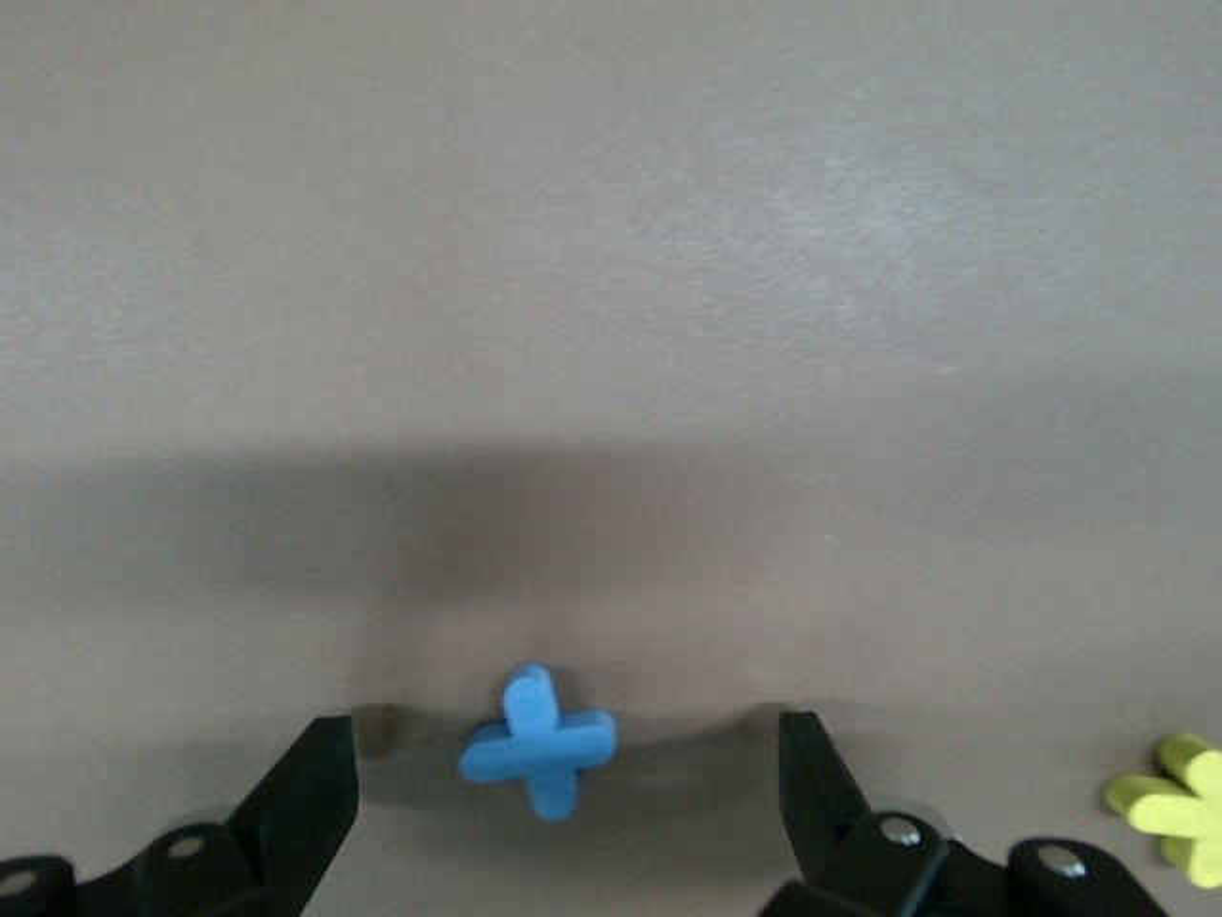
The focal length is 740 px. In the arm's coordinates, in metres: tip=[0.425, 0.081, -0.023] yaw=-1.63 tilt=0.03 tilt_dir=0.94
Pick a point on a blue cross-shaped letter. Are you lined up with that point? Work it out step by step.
Blue cross-shaped letter: at (541, 746)
Going straight down, the gripper lands at: (566, 730)
Gap right in the image ~ -0.003 m
Gap up in the image ~ 0.008 m, after correcting for the viewing angle (in raw pixels, the point is below the landing spot)
Image right, in the arm's axes = (cos(yaw), sin(yaw)) = (cos(-1.63), sin(-1.63)) = (-0.059, -0.998)
Image up, in the arm's axes = (-sin(yaw), cos(yaw)) = (0.998, -0.059)
Move = gap right * image right + gap up * image up = -0.003 * (-0.059, -0.998) + 0.008 * (0.998, -0.059) = (0.008, 0.003) m
New position = tip + move = (0.425, 0.081) + (0.008, 0.003) = (0.433, 0.084) m
Length of the move = sqrt(0.008**2 + 0.003**2) = 0.009 m
Lined up (within 0.02 m)? 0.009 < 0.02, so yes
